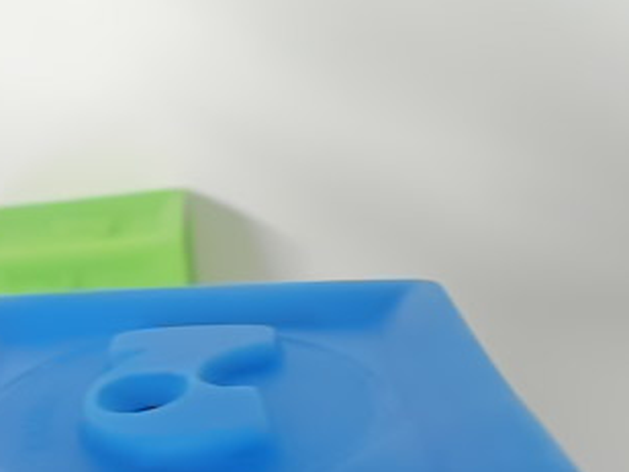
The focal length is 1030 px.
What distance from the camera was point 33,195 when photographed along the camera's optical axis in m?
0.27

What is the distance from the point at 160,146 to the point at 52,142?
2.8 centimetres

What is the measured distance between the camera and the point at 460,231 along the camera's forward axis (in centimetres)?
28.1

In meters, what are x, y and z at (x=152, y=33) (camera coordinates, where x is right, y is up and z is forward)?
(-0.041, 0.051, 0.263)

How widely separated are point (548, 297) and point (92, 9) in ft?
0.47

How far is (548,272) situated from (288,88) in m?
0.09

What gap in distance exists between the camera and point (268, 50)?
0.873 feet

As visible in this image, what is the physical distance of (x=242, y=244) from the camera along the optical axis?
27.6 centimetres

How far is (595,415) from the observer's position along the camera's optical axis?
0.30m

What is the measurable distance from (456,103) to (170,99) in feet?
0.24

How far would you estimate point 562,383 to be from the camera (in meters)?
0.29

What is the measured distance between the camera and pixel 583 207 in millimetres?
283

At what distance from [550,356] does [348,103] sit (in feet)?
0.30

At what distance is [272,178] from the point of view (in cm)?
27.4

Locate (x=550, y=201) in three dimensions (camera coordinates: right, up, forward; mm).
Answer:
(62, 9, 282)

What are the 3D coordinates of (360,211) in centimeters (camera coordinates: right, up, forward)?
(1.2, 0.6, 27.7)

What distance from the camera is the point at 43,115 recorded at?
0.26 metres

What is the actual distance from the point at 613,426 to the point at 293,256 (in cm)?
10.3
